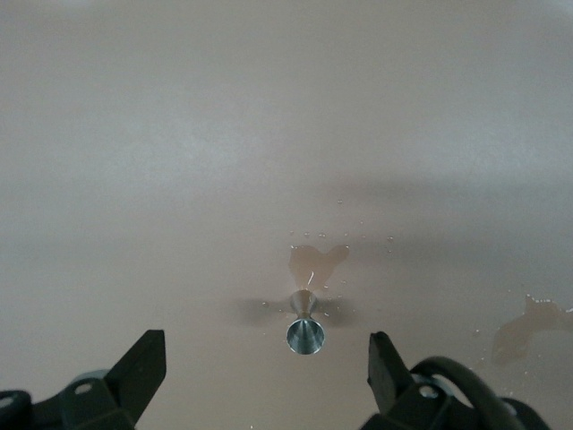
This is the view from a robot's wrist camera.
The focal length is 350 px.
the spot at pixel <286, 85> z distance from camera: 0.496 m
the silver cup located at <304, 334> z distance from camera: 0.440 m
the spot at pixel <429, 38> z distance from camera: 0.484 m
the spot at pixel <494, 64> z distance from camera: 0.487 m
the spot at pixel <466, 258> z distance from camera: 0.530 m
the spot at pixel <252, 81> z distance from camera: 0.496 m
